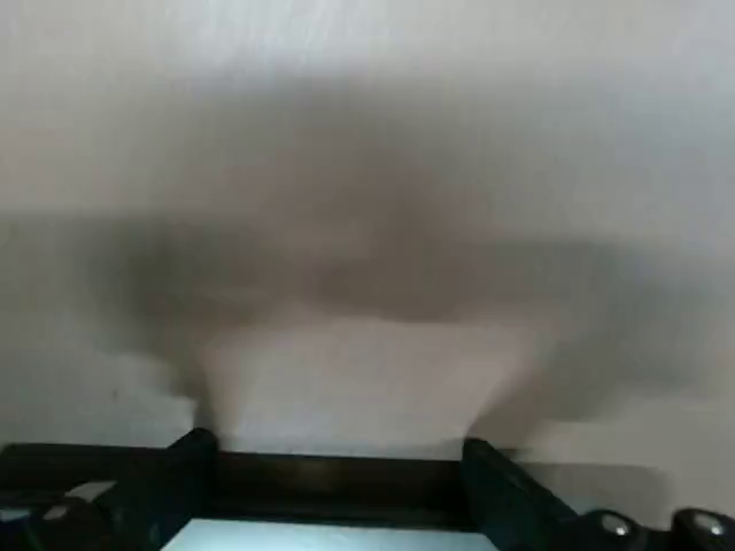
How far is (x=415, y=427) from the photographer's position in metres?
0.13

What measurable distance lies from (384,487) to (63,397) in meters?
0.10

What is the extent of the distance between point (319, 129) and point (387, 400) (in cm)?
7.8

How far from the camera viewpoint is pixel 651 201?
112 millimetres

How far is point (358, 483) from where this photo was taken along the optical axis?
135mm

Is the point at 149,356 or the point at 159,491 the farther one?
the point at 149,356

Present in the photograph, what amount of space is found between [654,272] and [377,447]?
0.301 feet

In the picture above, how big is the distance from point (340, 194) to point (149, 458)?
85 millimetres

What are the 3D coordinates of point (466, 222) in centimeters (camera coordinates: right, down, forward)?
(2.5, -1.6, 11.7)

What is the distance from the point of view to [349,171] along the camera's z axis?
0.12 metres

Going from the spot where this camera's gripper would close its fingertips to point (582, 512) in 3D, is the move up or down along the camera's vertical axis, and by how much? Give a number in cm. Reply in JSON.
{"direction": "down", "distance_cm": 1.9}

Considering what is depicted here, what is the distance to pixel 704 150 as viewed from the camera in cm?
10.8

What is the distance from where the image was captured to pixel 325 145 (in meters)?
0.11

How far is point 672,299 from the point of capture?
0.12 m

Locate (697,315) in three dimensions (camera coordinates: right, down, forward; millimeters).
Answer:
(88, 9, 119)

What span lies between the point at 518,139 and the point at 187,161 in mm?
86

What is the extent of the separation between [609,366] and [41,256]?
16.5 cm

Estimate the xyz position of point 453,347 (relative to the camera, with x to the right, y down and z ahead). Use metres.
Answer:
(0.024, 0.018, 0.126)

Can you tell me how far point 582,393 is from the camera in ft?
0.42

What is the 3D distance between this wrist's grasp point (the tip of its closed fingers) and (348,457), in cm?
1.9

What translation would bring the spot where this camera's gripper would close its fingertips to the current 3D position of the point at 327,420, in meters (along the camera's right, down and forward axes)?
(-0.004, -0.009, -0.021)

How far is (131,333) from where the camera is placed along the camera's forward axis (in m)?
0.13

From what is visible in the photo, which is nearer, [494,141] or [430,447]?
[494,141]

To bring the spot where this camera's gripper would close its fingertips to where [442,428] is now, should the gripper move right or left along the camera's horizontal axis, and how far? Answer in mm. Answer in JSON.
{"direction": "right", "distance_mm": 30}

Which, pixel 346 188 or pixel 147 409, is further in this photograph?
pixel 147 409
